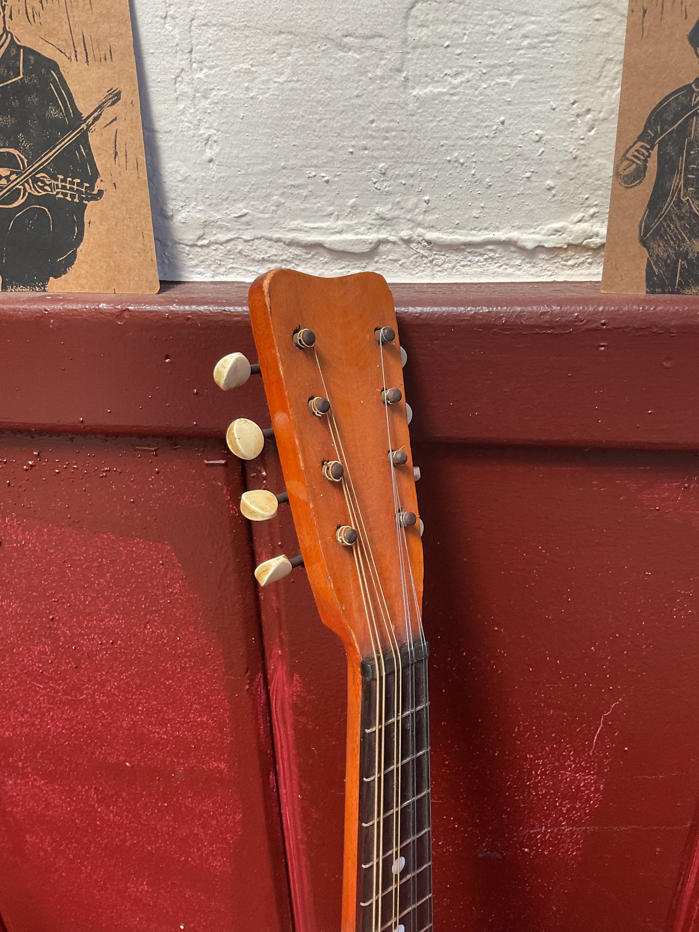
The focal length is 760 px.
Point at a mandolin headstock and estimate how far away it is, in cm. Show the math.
Location: (340, 451)
Edges: (306, 275), (377, 650)
Apparent size = sqrt((377 - 306)^2 + (650 - 275)^2) = 382 px
Actual size ≈ 13.4 cm
Depth = focal length * actual size / apparent size = 760 * 13.4 / 382 = 26.7 cm
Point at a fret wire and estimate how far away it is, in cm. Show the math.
Location: (402, 845)
Edges: (364, 868), (432, 828)
Apparent size = sqrt((432 - 364)^2 + (868 - 828)^2) = 79 px
Actual size ≈ 3.0 cm
Depth = focal length * actual size / apparent size = 760 * 3.0 / 79 = 28.9 cm
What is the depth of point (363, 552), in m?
0.271
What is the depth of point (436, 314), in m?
0.295
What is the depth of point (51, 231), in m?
0.305
